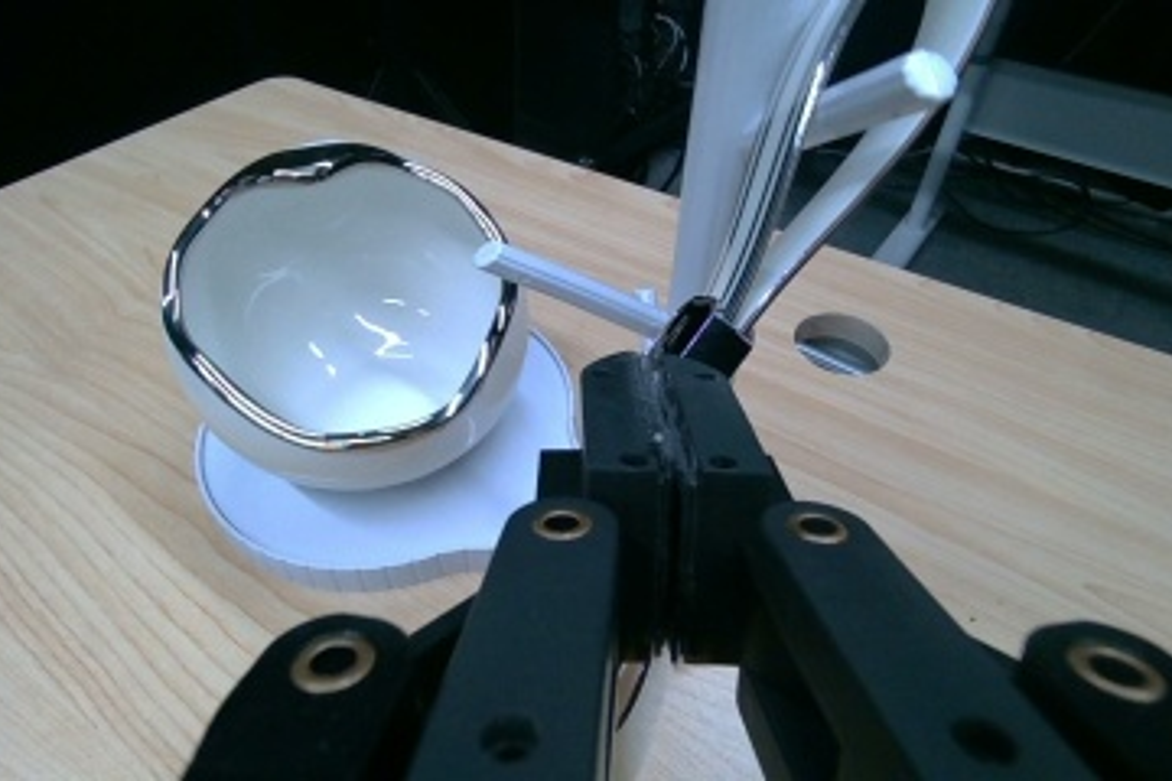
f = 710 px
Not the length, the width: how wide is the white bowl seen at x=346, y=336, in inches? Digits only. 4.9
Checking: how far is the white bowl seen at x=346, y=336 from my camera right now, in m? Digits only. 0.315
